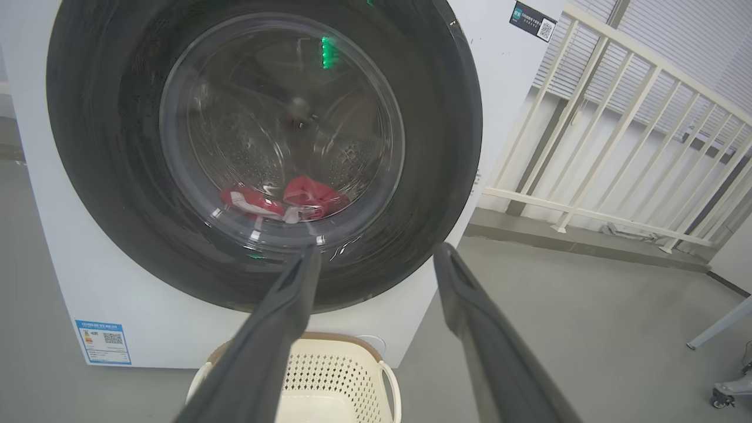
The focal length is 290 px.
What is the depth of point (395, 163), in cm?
41.1
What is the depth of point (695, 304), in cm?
150.4
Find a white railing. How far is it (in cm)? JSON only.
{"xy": [682, 204], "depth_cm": 187.0}
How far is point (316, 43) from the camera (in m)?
0.330
